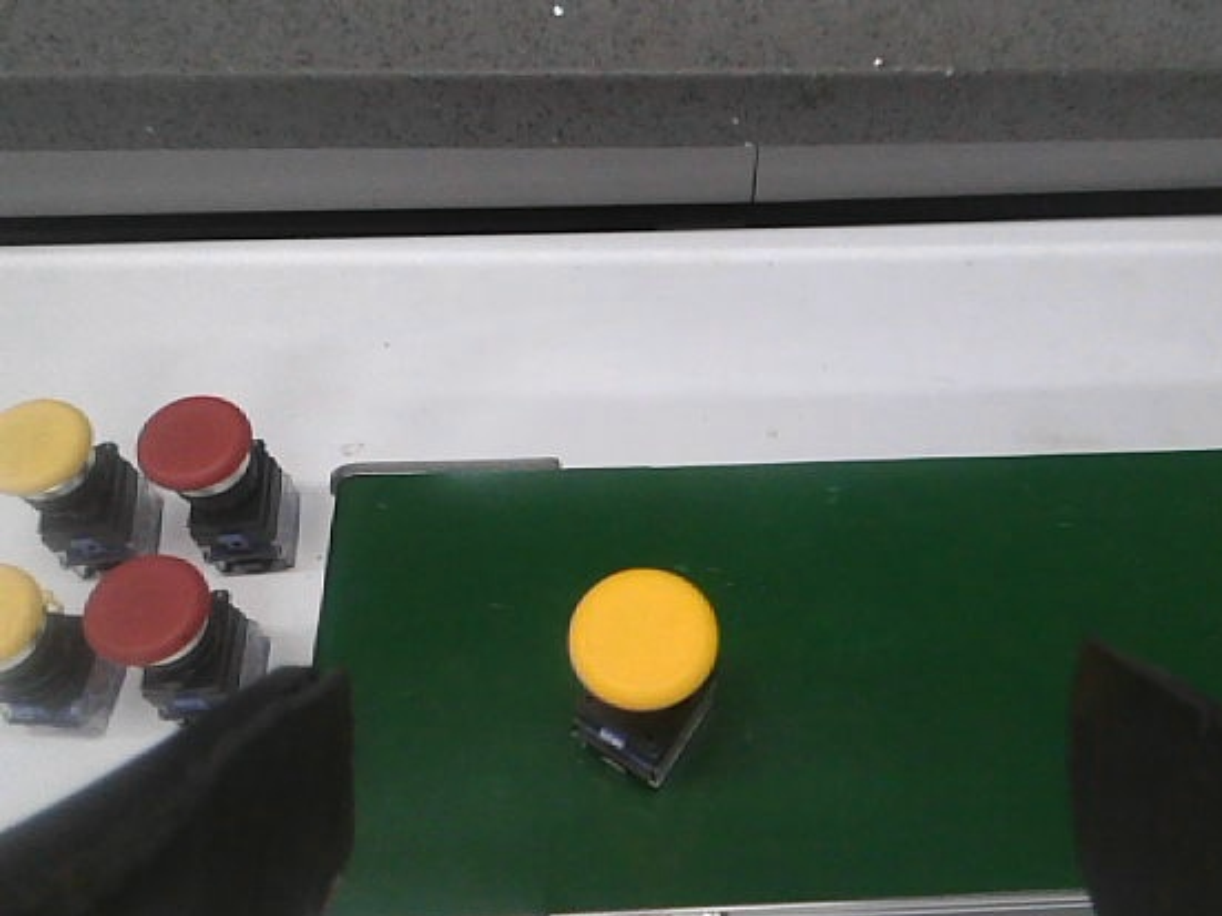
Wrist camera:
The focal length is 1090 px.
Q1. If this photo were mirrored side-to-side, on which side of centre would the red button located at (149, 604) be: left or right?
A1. right

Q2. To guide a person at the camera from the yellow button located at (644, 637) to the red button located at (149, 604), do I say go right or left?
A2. left

